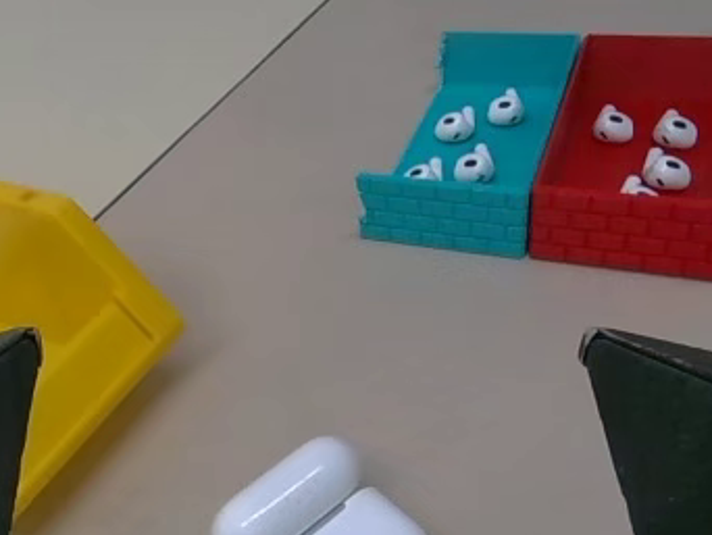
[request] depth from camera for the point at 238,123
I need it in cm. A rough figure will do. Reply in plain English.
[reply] Estimated at 43 cm.
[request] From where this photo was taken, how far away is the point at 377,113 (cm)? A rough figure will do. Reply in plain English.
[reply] Looks like 43 cm.
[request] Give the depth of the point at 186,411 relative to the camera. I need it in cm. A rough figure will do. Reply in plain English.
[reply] The depth is 27 cm.
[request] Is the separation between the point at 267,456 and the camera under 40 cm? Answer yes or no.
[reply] Yes.
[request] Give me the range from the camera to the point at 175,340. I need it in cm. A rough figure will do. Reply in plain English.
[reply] About 30 cm.
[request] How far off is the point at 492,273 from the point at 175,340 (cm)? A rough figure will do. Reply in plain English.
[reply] Roughly 12 cm.
